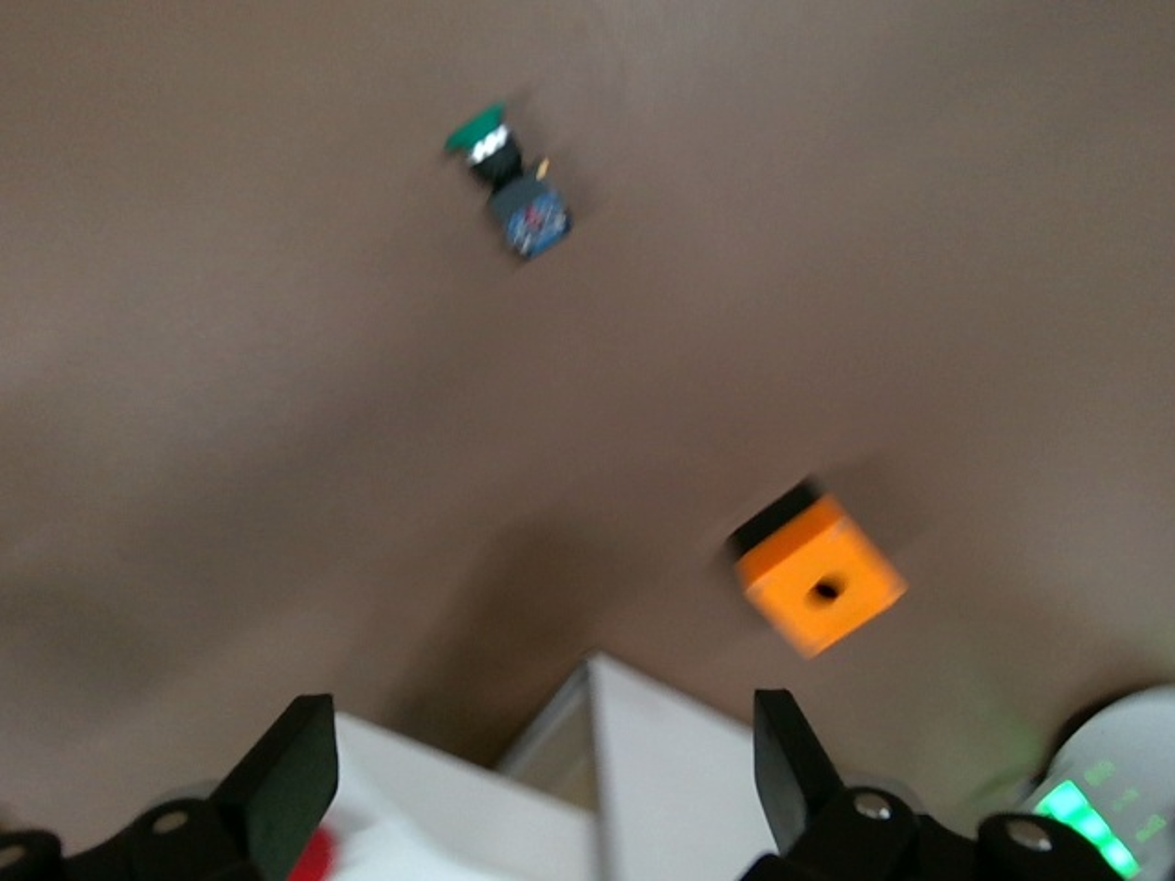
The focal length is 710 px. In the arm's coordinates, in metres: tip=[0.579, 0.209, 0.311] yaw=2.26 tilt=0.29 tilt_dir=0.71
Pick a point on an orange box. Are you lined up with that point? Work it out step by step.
Orange box: at (814, 573)
Where the gripper would land: (565, 339)
Error right in the picture ≈ 0.159 m
Error up in the picture ≈ -0.143 m
Picture right, in the arm's axes = (cos(yaw), sin(yaw)) = (cos(2.26), sin(2.26)) = (-0.636, 0.772)
Picture up, in the arm's axes = (-sin(yaw), cos(yaw)) = (-0.772, -0.636)
Move = error right * picture right + error up * picture up = 0.159 * (-0.636, 0.772) + (-0.143) * (-0.772, -0.636) = (0.009, 0.214) m
Target = tip + move = (0.579, 0.209) + (0.009, 0.214) = (0.588, 0.423) m
Length of the move = sqrt(0.009^2 + 0.214^2) = 0.214 m
Lined up (within 0.02 m)? 0.214 >= 0.02, so no
